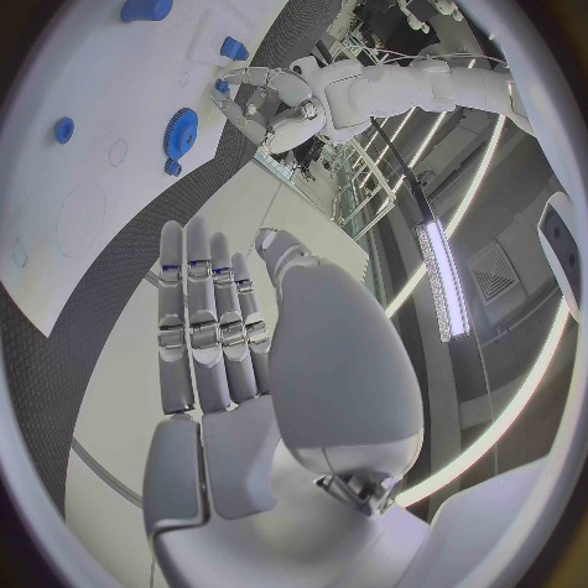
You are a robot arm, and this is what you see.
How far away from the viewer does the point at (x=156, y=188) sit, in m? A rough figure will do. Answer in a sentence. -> The point at (x=156, y=188) sits 0.17 m from the camera.
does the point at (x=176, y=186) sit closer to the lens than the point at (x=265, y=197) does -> yep
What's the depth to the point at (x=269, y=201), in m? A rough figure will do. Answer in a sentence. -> From where the picture was taken, the point at (x=269, y=201) is about 1.15 m away.
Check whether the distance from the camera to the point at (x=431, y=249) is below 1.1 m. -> yep
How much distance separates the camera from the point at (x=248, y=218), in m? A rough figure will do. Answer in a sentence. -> From where the picture was taken, the point at (x=248, y=218) is about 1.09 m away.
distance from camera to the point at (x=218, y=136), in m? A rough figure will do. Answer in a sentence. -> From the lens, the point at (x=218, y=136) is about 0.26 m away.
